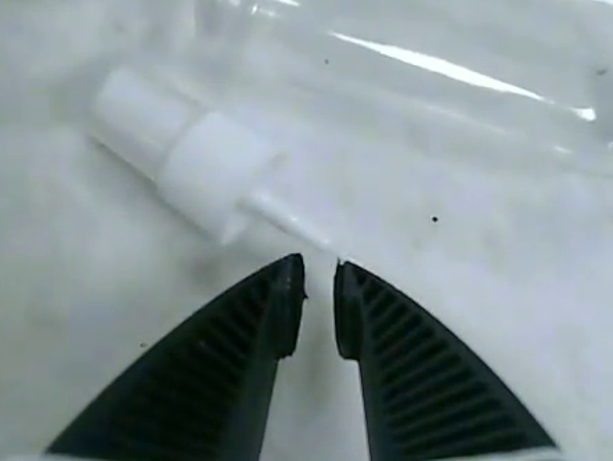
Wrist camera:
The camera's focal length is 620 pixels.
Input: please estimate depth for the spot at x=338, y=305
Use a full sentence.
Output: From the viewpoint of this photo, the spot at x=338, y=305 is 0.128 m away.
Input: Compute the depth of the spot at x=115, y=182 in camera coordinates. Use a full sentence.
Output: As far as I can tell, the spot at x=115, y=182 is 0.148 m from the camera.
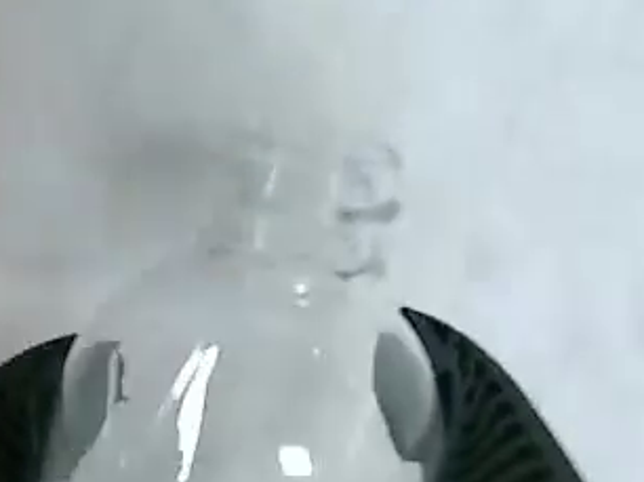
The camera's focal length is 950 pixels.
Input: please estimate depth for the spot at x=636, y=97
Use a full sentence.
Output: From the viewpoint of this photo, the spot at x=636, y=97 is 0.131 m away.
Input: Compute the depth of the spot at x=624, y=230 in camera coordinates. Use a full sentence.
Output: As far as I can tell, the spot at x=624, y=230 is 0.138 m from the camera.
